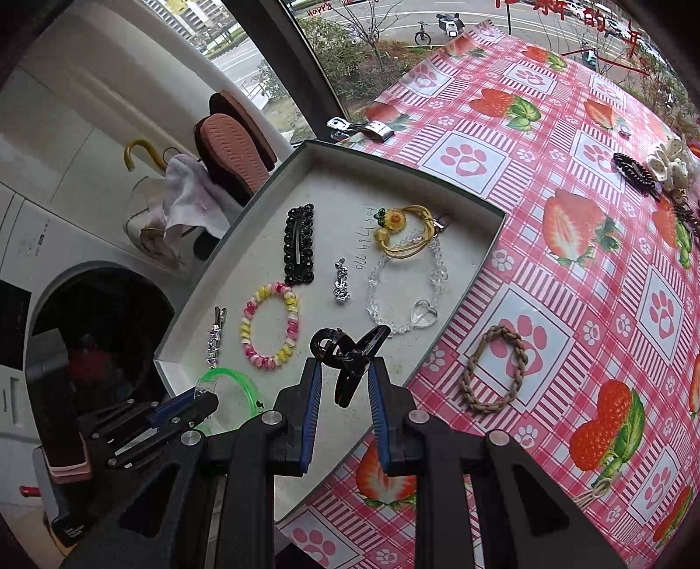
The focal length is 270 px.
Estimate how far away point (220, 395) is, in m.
0.233
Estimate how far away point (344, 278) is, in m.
0.220
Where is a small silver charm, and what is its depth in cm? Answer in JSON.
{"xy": [341, 293], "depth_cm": 21.3}
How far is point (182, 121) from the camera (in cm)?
48.4
